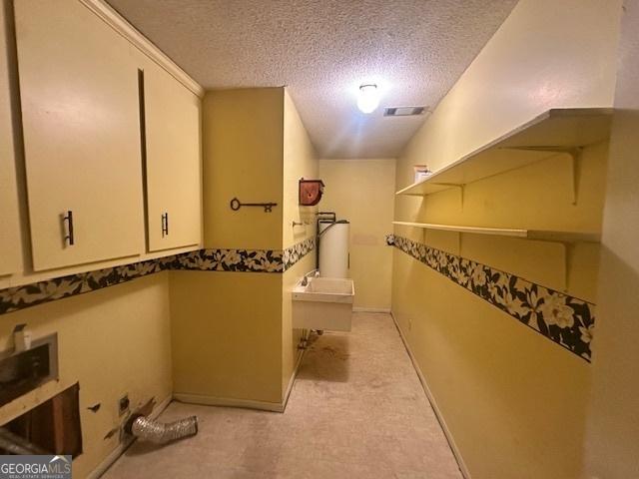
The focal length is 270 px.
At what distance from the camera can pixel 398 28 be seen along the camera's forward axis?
4.02ft

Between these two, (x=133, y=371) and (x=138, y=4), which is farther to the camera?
(x=133, y=371)

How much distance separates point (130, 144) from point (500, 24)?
5.82 feet

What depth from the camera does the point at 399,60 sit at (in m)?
1.47

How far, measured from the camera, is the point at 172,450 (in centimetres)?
158

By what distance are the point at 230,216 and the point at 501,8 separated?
1779 millimetres

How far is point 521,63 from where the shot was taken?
1047mm

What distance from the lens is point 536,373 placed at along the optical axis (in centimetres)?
94

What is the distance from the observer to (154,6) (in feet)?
3.68

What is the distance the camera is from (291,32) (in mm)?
1261

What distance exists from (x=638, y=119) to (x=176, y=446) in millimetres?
2404

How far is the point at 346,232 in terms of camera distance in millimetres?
3688

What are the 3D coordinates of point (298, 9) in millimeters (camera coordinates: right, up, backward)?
(-91, 973, -1122)

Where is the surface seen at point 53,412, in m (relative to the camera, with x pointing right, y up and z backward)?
(-1.23, -0.80, -1.23)

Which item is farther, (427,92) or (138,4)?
(427,92)

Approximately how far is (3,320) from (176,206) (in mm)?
845

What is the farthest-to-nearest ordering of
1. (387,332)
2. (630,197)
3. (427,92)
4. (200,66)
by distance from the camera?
(387,332) → (427,92) → (200,66) → (630,197)

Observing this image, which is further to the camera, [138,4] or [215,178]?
[215,178]

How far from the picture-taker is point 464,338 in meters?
1.49

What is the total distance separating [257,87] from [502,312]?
1923 millimetres

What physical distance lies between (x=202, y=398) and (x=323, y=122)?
2.51 m

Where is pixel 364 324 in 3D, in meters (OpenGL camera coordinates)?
(0.60, -1.12, -3.49)

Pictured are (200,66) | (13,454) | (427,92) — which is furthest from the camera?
(427,92)
